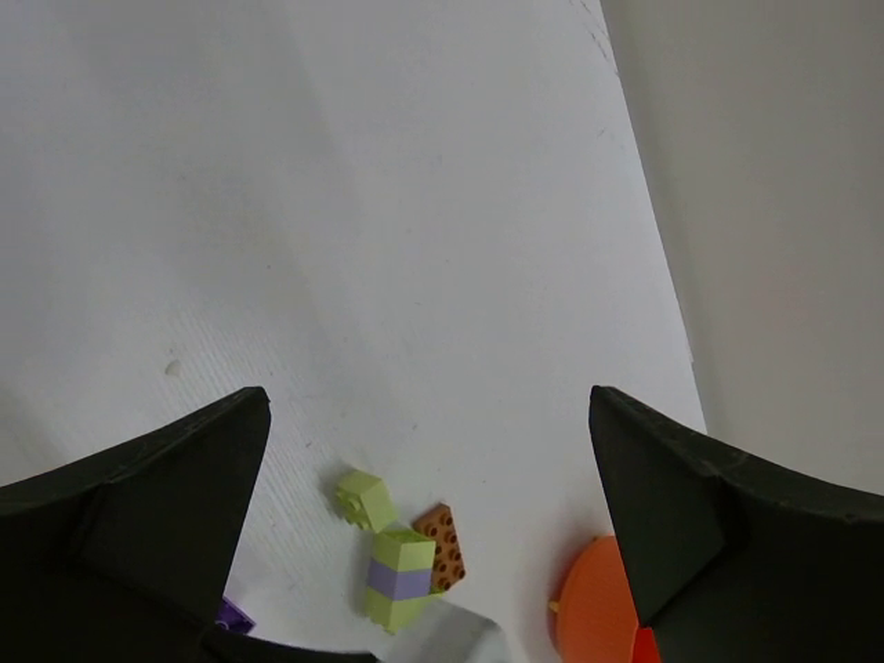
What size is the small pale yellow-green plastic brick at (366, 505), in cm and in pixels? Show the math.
Actual span ≈ 4.2 cm
Endpoints: (352, 473), (378, 531)
Span in pixels = √((378 − 352)² + (531 − 473)²) = 64 px
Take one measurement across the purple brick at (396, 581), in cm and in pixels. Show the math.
Actual span ≈ 4.3 cm
Endpoints: (369, 577), (429, 587)
Span in pixels = √((429 − 369)² + (587 − 577)²) = 61 px
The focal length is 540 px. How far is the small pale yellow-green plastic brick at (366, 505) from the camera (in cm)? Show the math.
Distance from the camera = focal length × actual span ÷ span in pixels = 540 × 4.2 ÷ 64 = 35.4 cm
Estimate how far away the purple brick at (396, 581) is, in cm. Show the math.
Distance from the camera = focal length × actual span ÷ span in pixels = 540 × 4.3 ÷ 61 = 38.1 cm
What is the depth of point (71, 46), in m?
0.264
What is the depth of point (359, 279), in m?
0.375
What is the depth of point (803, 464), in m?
0.718
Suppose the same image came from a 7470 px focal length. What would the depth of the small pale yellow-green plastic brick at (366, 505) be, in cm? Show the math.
Distance from the camera = focal length × actual span ÷ span in pixels = 7470 × 4.2 ÷ 64 = 490.2 cm
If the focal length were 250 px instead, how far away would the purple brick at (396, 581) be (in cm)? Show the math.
Distance from the camera = focal length × actual span ÷ span in pixels = 250 × 4.3 ÷ 61 = 17.6 cm
